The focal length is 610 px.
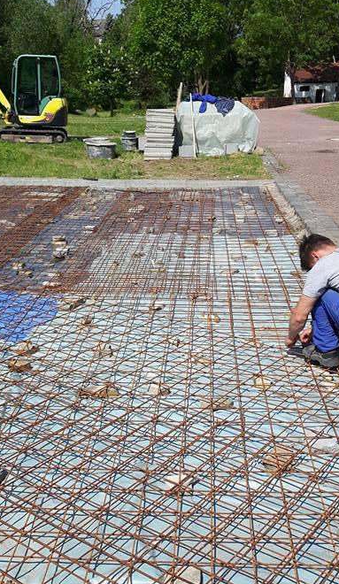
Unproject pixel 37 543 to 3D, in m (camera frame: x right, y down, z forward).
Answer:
(-0.42, 0.81, 2.03)

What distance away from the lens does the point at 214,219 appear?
6.25 metres

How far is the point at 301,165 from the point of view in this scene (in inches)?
396

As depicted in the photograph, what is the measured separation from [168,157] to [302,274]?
24.5 ft

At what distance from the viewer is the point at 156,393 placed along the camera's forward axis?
2939mm

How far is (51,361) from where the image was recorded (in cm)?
327

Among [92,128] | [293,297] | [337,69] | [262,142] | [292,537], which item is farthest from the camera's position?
[337,69]

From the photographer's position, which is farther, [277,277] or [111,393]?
[277,277]

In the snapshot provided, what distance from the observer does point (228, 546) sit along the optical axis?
79.7 inches

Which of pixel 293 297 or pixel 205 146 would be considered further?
pixel 205 146

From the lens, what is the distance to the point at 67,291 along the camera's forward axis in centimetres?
429

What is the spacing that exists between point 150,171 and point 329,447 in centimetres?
815

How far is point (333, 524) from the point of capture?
82.6 inches

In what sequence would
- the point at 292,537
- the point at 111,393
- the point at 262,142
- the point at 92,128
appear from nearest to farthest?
the point at 292,537
the point at 111,393
the point at 262,142
the point at 92,128

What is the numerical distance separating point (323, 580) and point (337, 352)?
4.63ft

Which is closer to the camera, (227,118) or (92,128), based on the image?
(227,118)

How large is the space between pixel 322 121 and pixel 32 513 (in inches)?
791

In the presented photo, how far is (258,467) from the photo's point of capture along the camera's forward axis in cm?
240

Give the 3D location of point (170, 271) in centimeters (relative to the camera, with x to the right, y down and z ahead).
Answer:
(1, -16, 468)

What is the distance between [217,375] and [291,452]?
687mm

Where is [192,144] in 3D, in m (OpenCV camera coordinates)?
(0.45, -2.92, 11.87)

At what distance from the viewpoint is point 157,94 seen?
96.9ft

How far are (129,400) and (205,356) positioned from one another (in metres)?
0.60
